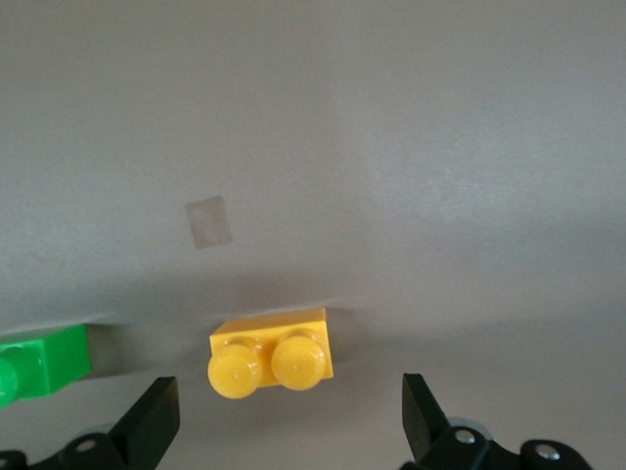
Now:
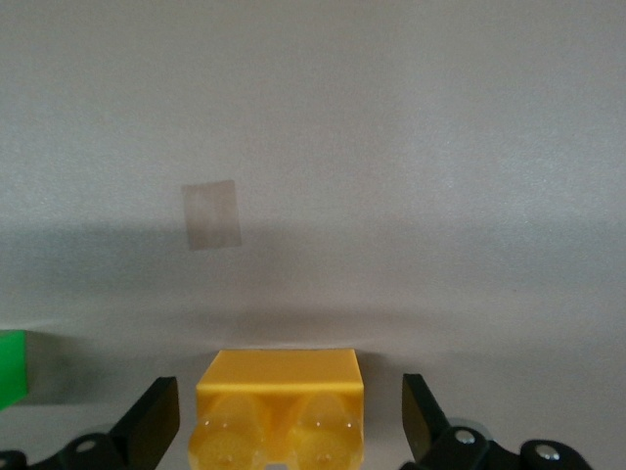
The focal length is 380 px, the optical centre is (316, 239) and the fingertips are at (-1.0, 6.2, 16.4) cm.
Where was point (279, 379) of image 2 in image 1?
[267, 327]
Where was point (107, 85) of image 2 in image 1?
[125, 141]
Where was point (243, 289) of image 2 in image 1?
[238, 273]
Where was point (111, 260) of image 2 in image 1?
[141, 265]
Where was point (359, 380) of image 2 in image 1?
[323, 319]
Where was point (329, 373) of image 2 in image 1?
[302, 319]
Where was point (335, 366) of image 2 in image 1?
[307, 316]
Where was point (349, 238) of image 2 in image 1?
[310, 226]
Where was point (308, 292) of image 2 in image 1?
[285, 269]
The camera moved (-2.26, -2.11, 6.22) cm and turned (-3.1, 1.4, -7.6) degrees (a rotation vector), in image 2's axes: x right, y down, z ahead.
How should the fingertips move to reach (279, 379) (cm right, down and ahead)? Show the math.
Same point in image 1: (267, 327)
Lens distortion: small
Without the rotation = (267, 327) rotated by (3.1, -1.4, 7.6) degrees = (248, 298)
Shift in y = 298 - 379 = -81 px
Pixels from centre = 298 - 239 = 59 px
Depth = (focal length · move down - pixels from centre · move ahead) / shift = (380 · (-2.11) - 59 · 6.22) / (-81) = (-801.8 - 366.98) / (-81) = -1168.78 / (-81) = 14.4 cm
Right of the camera = (x - centre x) · depth / focal length = (279 - 316) · 14.4 / 380 = -1.4 cm
Down from the camera = (y - centre y) · depth / focal length = (379 - 239) · 14.4 / 380 = 5.3 cm
Offset = (right, down, depth) - fingertips = (-1.4, 5.3, 14.4) - (-1.0, 6.2, 16.4) = (-0.4, -0.9, -2.0) cm
Is that point where the fingertips would close? maybe
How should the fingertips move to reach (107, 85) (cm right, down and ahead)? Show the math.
Same point in image 1: (125, 141)
Lens distortion: small
Without the rotation = (125, 141) rotated by (3.1, -1.4, 7.6) degrees = (126, 91)
Shift in x = 126 - 107 = 19 px
Pixels from centre = 126 - 316 = -190 px
Depth = (focal length · move right - pixels from centre · move ahead) / shift = (380 · (-2.26) - (-190) · 6.22) / 19 = (-858.8 - (-1181.8)) / 19 = 323 / 19 = 17.0 cm
Right of the camera = (x - centre x) · depth / focal length = (107 - 316) · 17.0 / 380 = -9.3 cm
Down from the camera = (y - centre y) · depth / focal length = (85 - 239) · 17.0 / 380 = -6.9 cm
Offset = (right, down, depth) - fingertips = (-9.3, -6.9, 17.0) - (-1.0, 6.2, 16.4) = (-8.3, -13.1, 0.6) cm
Is that point where the fingertips would close? no
